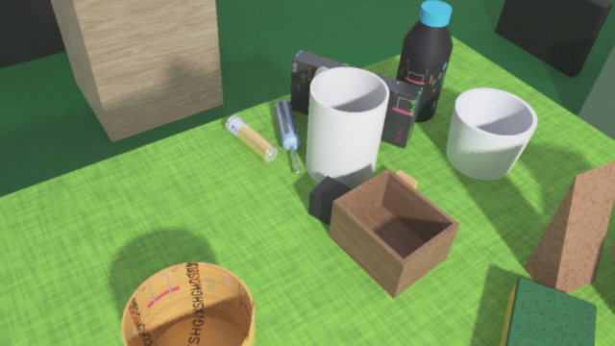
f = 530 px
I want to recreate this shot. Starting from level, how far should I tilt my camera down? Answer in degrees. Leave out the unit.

45

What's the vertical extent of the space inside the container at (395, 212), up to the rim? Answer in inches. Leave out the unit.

1.7

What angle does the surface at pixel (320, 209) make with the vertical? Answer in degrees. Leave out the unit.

0

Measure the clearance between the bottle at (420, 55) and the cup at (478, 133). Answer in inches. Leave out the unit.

1.3

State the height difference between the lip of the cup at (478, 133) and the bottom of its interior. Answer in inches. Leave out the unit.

2.1

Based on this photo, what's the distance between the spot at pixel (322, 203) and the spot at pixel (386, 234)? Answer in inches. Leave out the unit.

2.5

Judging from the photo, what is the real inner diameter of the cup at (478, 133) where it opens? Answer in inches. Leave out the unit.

2.8

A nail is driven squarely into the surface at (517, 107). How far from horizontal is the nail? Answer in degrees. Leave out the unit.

3

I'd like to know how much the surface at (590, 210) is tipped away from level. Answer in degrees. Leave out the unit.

72

